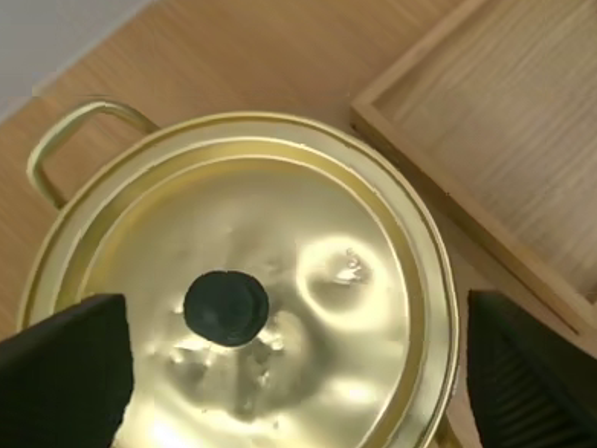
I want the one farther from the camera, point (261,100) or the black knob near (225,305).
Answer:
Point (261,100)
What's the depth of point (437,257) in this frame?
Answer:
230 mm
Can you measure the black knob near (225,305) to point (150,205)?
Answer:
68 mm
What's the camera's distance to point (255,370)?
Answer:
228 mm
What's the camera's distance to point (150,205)?
Answer:
257 mm
Which is further off, point (570,112) or point (86,141)?
Answer:
Point (86,141)
